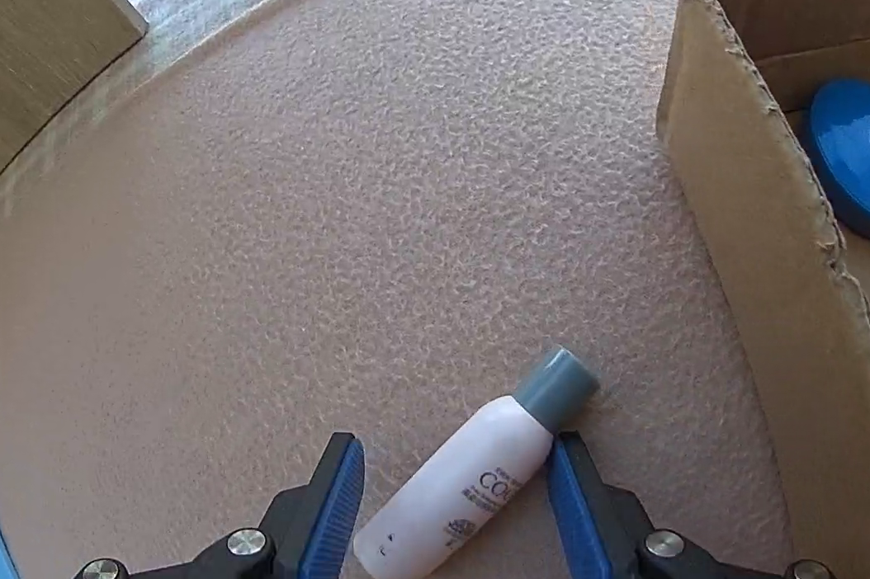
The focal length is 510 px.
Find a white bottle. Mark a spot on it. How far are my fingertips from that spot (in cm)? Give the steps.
Where the fingertips would meet: pixel (457, 455), depth ≈ 12.9 cm
White bottle: pixel (498, 448), depth ≈ 11.1 cm
Ahead = object depth − fingertip depth = 11.1 − 12.9 = -1.8 cm
Right of the fingertips ≈ 0.9 cm
Down from the fingertips ≈ -0.7 cm
Total distance = √(ahead² + right² + down²) = √((-1.8)² + 0.9² + (-0.7)²) = 2.1 cm
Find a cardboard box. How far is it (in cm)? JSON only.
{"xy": [806, 347], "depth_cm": 7.7}
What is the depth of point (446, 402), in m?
0.136
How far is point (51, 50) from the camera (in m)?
0.194
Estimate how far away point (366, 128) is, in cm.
16.1
